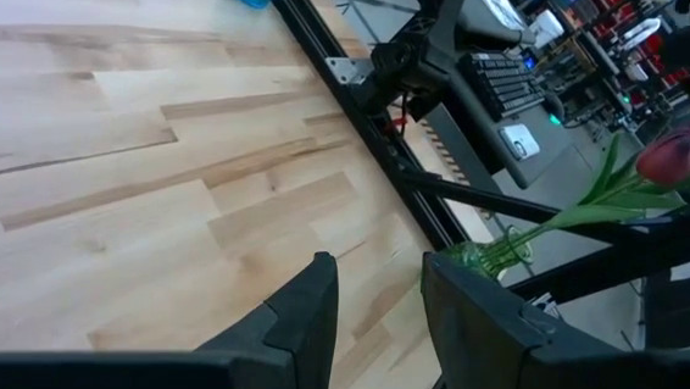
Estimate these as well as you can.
which is deeper the green vase at (489,256) or the point at (137,300)
Answer in a sentence. -> That's the green vase at (489,256).
Distance between the point at (195,217) and the point at (51,232) please
I need it in m. Tell me briefly. -> Close to 0.109 m.
The point at (195,217) is it farther from camera than the point at (618,105)? -> no
